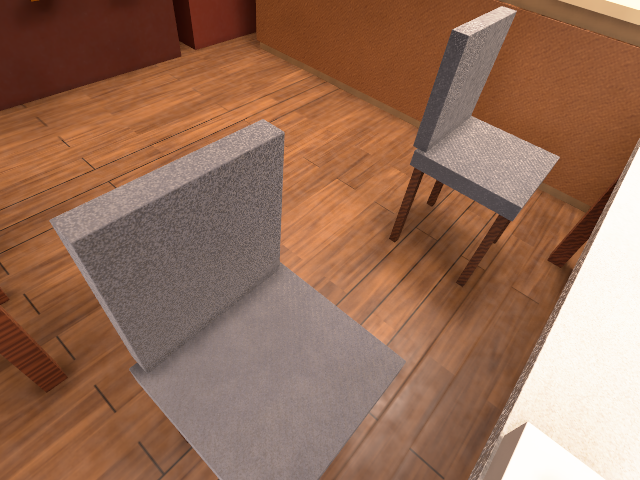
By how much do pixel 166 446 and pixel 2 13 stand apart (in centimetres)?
234.0

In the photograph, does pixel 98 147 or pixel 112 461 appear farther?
pixel 98 147

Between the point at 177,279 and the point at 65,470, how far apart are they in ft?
2.857

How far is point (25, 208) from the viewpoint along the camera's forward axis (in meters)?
1.766

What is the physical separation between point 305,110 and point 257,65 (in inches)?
28.06

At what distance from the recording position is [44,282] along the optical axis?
1522 millimetres

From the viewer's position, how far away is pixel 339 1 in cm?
245.8

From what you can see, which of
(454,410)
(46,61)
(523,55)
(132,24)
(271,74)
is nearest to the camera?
(454,410)

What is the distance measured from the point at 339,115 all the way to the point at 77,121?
1606mm

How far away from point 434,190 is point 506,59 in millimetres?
789

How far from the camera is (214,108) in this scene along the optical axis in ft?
8.173

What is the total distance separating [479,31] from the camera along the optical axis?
1.206 metres

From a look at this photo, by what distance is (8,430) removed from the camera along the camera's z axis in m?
1.173

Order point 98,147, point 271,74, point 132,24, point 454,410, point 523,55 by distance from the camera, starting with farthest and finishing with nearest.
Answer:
point 271,74, point 132,24, point 98,147, point 523,55, point 454,410

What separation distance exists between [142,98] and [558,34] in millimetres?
2383

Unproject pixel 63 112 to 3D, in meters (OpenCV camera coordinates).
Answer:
(-1.541, -0.766, 2.292)

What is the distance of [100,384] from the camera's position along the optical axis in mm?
1289

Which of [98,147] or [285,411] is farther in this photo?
[98,147]

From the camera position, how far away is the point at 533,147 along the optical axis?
1.590 meters

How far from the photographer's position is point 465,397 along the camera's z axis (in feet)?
4.555

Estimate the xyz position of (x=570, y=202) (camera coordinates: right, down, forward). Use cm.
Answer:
(144.1, -21.6, 219.4)

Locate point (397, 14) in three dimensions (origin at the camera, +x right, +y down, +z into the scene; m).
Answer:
(0.459, -1.334, 2.257)
